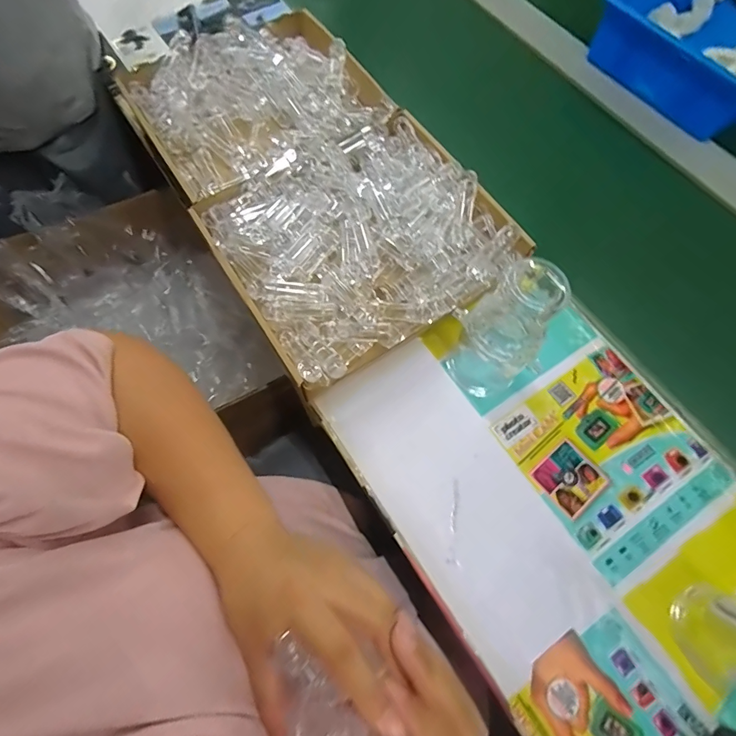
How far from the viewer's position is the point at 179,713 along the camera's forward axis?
0.657 ft

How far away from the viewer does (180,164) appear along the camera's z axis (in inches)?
22.80

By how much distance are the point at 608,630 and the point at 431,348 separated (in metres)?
0.33

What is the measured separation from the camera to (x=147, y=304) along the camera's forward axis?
0.69 m

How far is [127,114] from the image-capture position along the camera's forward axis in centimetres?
65.3

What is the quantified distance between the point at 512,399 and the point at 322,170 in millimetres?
360

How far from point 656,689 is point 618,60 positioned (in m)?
0.84

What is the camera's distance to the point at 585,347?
49.6 cm

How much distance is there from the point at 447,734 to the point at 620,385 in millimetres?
401

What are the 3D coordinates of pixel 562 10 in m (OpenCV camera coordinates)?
(0.481, -0.884, 1.038)

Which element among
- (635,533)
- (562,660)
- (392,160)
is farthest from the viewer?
(392,160)

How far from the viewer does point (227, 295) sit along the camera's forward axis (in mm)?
681

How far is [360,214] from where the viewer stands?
49.9cm

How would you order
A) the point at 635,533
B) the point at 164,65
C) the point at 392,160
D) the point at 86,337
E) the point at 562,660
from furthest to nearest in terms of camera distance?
the point at 164,65 > the point at 392,160 > the point at 635,533 > the point at 562,660 > the point at 86,337

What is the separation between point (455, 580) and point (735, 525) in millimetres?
290

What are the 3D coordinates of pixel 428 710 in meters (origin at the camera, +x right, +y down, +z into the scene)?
(0.030, 0.173, 0.212)

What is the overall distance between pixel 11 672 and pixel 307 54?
0.72 meters

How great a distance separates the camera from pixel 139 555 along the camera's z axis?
9.91 inches

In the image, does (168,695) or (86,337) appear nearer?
(168,695)

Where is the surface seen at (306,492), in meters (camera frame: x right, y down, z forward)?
(-0.082, 0.166, 0.558)

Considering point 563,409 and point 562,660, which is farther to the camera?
point 563,409

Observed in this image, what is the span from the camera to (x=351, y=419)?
18.35 inches

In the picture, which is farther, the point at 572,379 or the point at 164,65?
the point at 164,65
